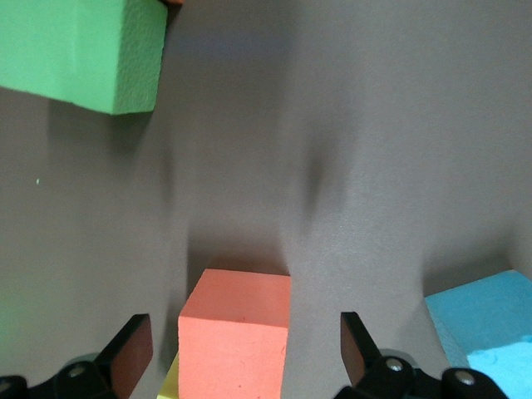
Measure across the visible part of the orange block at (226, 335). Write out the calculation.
True size ≈ 6.0 cm
Opposite edges: (179, 333), (287, 338)
Size in pixels = √((287 − 179)² + (338 − 333)²) = 108 px
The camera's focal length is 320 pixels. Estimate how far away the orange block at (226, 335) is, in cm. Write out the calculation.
Distance from the camera = focal length × true size / size in pixels = 320 × 6.0 / 108 = 17.8 cm
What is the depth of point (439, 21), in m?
0.181
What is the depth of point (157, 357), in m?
0.253
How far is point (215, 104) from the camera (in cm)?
20.2
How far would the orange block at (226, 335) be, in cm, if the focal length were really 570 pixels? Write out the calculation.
Distance from the camera = focal length × true size / size in pixels = 570 × 6.0 / 108 = 31.7 cm
